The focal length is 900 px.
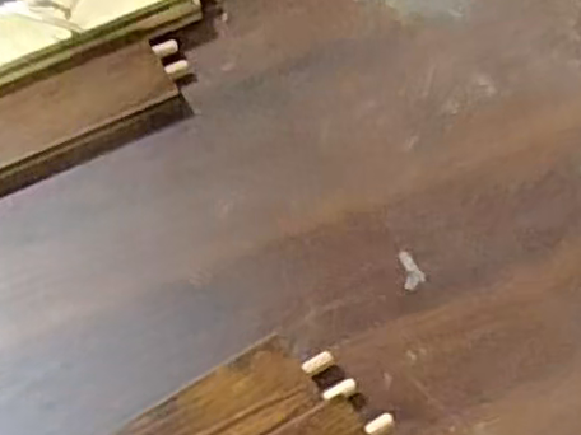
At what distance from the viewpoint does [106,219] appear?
1.761 ft

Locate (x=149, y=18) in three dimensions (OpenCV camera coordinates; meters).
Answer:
(-0.094, -0.131, 0.613)

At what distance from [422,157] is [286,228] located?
0.100m

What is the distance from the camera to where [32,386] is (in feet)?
1.573

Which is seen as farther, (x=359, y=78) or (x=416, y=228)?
(x=359, y=78)

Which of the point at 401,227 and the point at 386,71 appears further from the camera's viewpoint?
the point at 386,71

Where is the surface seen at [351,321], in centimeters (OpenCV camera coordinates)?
(3.4, 5.9, 51.1)

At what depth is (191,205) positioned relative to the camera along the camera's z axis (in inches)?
21.50

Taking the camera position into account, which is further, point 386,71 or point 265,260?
point 386,71

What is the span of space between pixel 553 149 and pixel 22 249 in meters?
0.330

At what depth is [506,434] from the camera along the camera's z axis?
0.475m

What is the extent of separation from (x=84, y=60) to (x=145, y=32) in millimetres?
46

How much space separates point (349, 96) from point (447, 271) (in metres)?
0.140

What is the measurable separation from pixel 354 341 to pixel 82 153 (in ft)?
0.688

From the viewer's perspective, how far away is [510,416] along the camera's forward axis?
48.2 centimetres

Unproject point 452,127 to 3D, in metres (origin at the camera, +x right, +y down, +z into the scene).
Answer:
(0.101, -0.055, 0.585)

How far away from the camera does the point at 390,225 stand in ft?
1.786

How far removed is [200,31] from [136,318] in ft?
0.730

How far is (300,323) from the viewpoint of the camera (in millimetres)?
508

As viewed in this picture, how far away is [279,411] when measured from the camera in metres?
0.461

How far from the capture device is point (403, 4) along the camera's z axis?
2.108 feet
